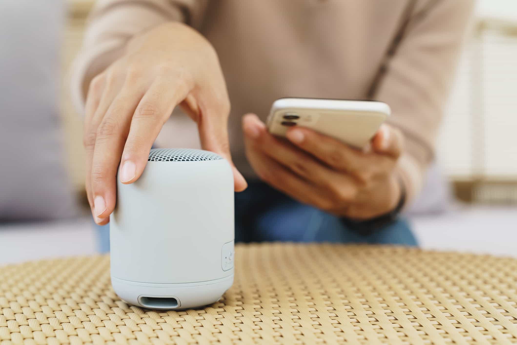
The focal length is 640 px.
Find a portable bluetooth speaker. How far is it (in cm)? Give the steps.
Location: (175, 231)
Edges: (156, 308), (193, 150)
Apparent size = √((193 − 156)² + (308 − 150)²) = 162 px
Actual size ≈ 8.8 cm
Depth = focal length × actual size / apparent size = 640 × 8.8 / 162 = 34.8 cm
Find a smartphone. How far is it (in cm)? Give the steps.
Location: (329, 118)
Edges: (270, 114), (383, 121)
Apparent size = √((383 − 270)² + (121 − 114)²) = 113 px
Actual size ≈ 7.6 cm
Depth = focal length × actual size / apparent size = 640 × 7.6 / 113 = 43.0 cm
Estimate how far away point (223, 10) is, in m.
0.62
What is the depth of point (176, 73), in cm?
38.9
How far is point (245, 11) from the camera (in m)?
0.62
